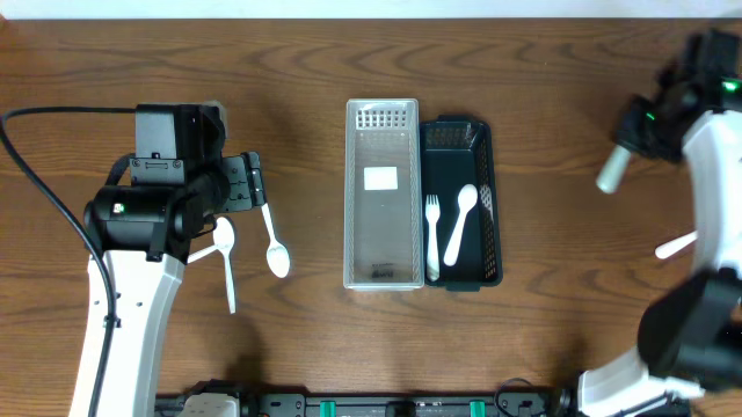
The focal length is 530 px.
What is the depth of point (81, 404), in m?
0.394
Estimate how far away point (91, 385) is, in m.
0.397
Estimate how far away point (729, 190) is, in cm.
47.4
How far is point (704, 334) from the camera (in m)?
0.446
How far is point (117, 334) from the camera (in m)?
0.408
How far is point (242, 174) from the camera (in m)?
0.613
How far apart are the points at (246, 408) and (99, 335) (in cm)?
33.4
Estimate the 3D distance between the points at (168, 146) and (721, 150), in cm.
51.6
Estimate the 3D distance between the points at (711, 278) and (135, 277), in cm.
46.2
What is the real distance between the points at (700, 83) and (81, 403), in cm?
63.1
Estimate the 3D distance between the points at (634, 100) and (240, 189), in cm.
53.2
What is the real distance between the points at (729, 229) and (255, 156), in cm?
48.8
